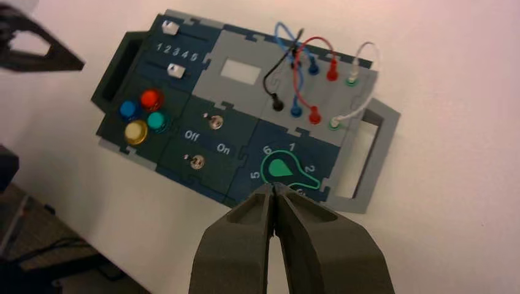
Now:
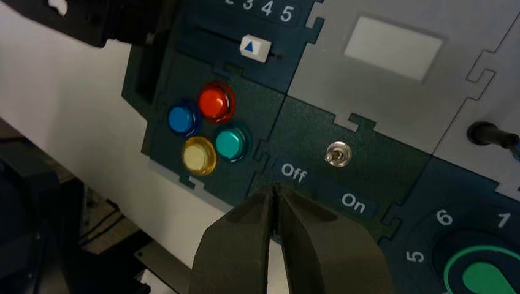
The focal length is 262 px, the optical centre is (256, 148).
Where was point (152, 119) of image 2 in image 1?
[109, 111]
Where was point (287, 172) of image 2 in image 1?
[188, 136]
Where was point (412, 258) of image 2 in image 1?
[254, 176]
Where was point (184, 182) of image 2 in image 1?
[123, 150]
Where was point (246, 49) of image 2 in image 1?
[171, 69]
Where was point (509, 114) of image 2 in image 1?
[287, 97]
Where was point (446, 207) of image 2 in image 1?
[267, 144]
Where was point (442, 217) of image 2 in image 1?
[266, 150]
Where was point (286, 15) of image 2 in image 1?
[193, 57]
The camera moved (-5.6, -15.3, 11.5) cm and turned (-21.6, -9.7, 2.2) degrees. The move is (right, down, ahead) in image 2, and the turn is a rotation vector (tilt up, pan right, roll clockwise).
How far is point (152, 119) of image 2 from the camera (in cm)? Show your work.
Match in image 1: (109, 111)
Lens distortion: small
Corrected for the turn = (109, 111) rotated by (21.6, 9.7, -2.2) degrees = (146, 12)
Parallax in y = 12 − 119 = -107 px
Pixels from centre = 12 − 148 = -136 px
Depth = (focal length × move down − pixels from centre × move ahead) ÷ parallax = (262 × (-15.3) − (-136) × 11.5) ÷ (-107) = (-4008.6 − (-1564)) ÷ (-107) = -2444.6 ÷ (-107) = 22.8 cm
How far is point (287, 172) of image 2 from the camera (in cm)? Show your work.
Match in image 1: (188, 136)
Lens distortion: small
Corrected for the turn = (188, 136) rotated by (21.6, 9.7, -2.2) degrees = (228, 34)
Parallax in y = 34 − 172 = -138 px
Pixels from centre = 34 − 148 = -114 px
Depth = (focal length × move down − pixels from centre × move ahead) ÷ parallax = (262 × (-15.3) − (-114) × 11.5) ÷ (-138) = (-4008.6 − (-1311)) ÷ (-138) = -2697.6 ÷ (-138) = 19.5 cm
